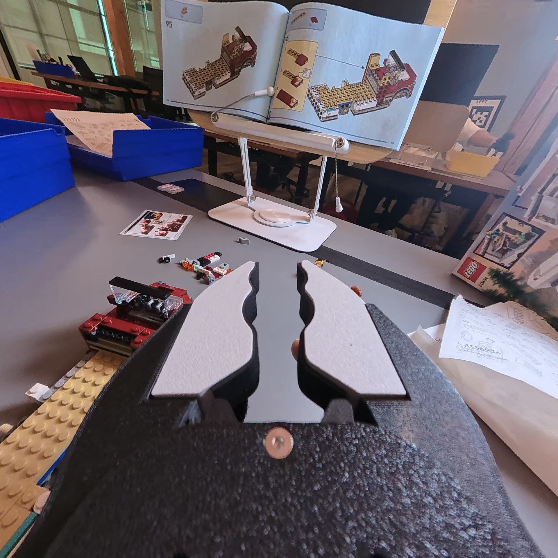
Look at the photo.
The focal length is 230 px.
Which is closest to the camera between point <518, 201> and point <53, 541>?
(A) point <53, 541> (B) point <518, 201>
A
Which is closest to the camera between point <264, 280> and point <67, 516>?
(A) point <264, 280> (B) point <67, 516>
B
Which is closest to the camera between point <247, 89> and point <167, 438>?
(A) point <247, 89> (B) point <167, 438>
B
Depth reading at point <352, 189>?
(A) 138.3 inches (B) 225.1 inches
A
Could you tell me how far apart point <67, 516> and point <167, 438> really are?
0.7 inches
